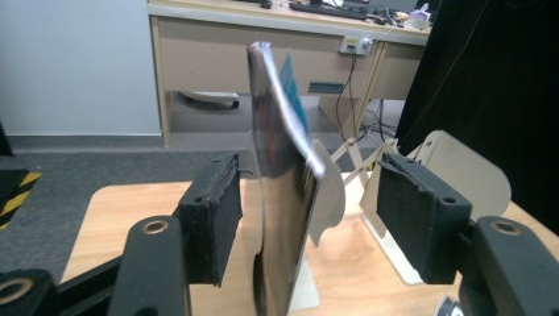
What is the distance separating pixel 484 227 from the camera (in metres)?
0.065

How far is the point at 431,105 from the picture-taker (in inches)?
57.80

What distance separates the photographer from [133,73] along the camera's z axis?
4.443 feet

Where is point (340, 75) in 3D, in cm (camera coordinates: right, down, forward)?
(34.8, -47.5, 164.6)

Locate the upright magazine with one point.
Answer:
(280, 191)

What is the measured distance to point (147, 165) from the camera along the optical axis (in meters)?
1.476

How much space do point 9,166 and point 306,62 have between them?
153.4 cm

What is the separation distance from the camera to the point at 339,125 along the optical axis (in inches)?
79.58

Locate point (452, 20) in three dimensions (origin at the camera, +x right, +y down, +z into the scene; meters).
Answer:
(0.796, -0.636, 1.308)

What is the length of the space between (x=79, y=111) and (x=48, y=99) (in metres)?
0.131

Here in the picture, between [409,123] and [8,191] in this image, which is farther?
[409,123]

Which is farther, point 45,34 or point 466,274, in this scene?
point 45,34

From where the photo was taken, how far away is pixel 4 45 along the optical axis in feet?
3.850

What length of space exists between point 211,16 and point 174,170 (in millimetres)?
766

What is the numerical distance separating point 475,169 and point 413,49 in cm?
151.3

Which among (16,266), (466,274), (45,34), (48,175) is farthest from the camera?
(48,175)

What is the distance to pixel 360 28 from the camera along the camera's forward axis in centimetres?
150.4

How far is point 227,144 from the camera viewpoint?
5.672 ft
